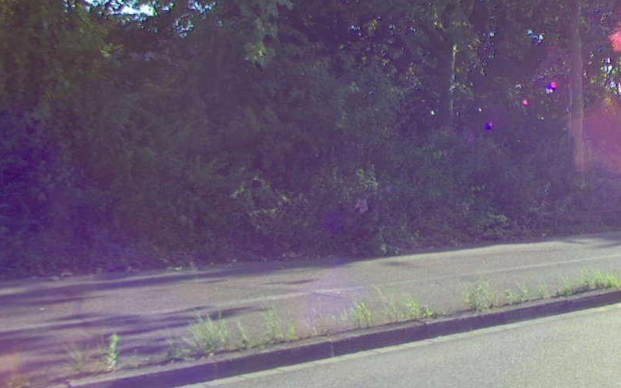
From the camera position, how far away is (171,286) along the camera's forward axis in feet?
26.9

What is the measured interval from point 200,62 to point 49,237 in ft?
13.1

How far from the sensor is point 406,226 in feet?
36.8

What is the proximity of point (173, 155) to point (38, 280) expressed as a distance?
7.00 feet

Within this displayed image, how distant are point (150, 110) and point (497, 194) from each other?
6.28 metres

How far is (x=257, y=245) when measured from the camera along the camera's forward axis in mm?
10314

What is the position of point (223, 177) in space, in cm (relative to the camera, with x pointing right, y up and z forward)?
(-116, 22, 1092)

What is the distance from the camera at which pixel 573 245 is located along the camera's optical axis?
38.2ft

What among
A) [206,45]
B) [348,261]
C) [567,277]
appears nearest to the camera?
[567,277]

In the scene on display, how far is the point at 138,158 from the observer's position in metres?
10.0

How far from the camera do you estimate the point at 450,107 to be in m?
23.6

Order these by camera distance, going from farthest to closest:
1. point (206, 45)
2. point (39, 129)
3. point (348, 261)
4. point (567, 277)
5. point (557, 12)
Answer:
point (557, 12), point (206, 45), point (348, 261), point (39, 129), point (567, 277)

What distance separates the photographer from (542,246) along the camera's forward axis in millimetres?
11452

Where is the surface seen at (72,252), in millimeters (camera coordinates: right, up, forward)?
(-2680, -639, 9424)

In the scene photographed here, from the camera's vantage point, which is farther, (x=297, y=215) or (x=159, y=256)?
(x=297, y=215)

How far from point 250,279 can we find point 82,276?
1.73 meters

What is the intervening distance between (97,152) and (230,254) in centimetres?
198

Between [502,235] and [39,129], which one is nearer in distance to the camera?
[39,129]

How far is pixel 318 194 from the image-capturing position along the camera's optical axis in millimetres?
10834

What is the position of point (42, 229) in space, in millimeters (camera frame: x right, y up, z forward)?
(-2931, -369, 9146)

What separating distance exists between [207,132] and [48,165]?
2.59m

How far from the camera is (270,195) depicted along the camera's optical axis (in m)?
10.4

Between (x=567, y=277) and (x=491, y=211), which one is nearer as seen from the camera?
(x=567, y=277)
